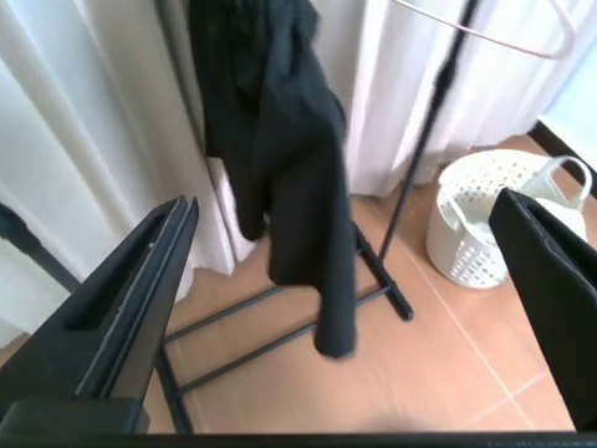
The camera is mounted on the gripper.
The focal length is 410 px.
I need to know which is nearer the camera, the spot at column 565, row 69 or the spot at column 214, row 421. Answer: Going with the spot at column 214, row 421.
What distance separates the spot at column 438, row 408 from the camera? Answer: The camera is 1.169 m from the spot at column 438, row 408.
The spot at column 219, row 254 and the spot at column 214, row 421: distance? Answer: Straight line: 0.486 m.
What's the range from the camera to the spot at column 330, row 406? Answer: It's about 1.180 m away.
